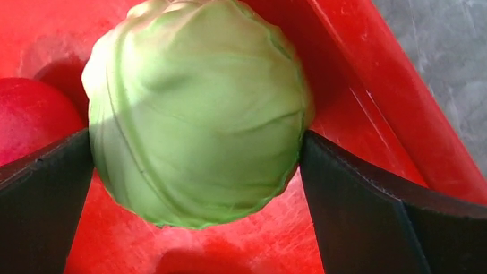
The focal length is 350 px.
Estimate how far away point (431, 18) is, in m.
0.157
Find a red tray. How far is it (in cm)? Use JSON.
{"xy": [4, 7], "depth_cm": 22.4}
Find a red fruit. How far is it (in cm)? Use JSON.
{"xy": [12, 116], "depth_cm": 17.5}
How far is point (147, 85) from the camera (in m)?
0.124
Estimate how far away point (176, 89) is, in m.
0.123
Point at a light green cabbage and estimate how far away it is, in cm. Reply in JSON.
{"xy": [201, 110], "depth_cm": 12.3}
